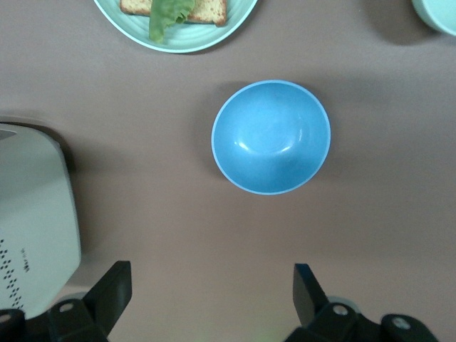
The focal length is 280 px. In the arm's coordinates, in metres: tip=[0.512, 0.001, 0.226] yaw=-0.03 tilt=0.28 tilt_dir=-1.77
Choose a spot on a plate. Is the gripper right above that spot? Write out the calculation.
Plate: pixel (184, 38)
Going straight down, the gripper lands at: (228, 170)
Error right in the picture ~ -0.052 m
Error up in the picture ~ 0.151 m
Picture right, in the arm's axes = (cos(yaw), sin(yaw)) = (cos(-0.03), sin(-0.03)) = (1.000, -0.030)
Picture up, in the arm's axes = (-sin(yaw), cos(yaw)) = (0.030, 1.000)
Move = error right * picture right + error up * picture up = -0.052 * (1.000, -0.030) + 0.151 * (0.030, 1.000) = (-0.047, 0.153) m
Goal = tip + move = (0.512, 0.001) + (-0.047, 0.153) = (0.465, 0.154) m
Length of the move = sqrt((-0.047)**2 + 0.153**2) = 0.160 m
Lined up (within 0.02 m)? 0.160 >= 0.02, so no
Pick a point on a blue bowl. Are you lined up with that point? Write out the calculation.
Blue bowl: pixel (271, 131)
Going straight down, the gripper lands at: (228, 170)
Error right in the picture ~ 0.054 m
Error up in the picture ~ 0.040 m
Picture right, in the arm's axes = (cos(yaw), sin(yaw)) = (cos(-0.03), sin(-0.03)) = (1.000, -0.030)
Picture up, in the arm's axes = (-sin(yaw), cos(yaw)) = (0.030, 1.000)
Move = error right * picture right + error up * picture up = 0.054 * (1.000, -0.030) + 0.040 * (0.030, 1.000) = (0.055, 0.038) m
Goal = tip + move = (0.512, 0.001) + (0.055, 0.038) = (0.567, 0.039) m
Length of the move = sqrt(0.055**2 + 0.038**2) = 0.067 m
Lined up (within 0.02 m)? 0.067 >= 0.02, so no
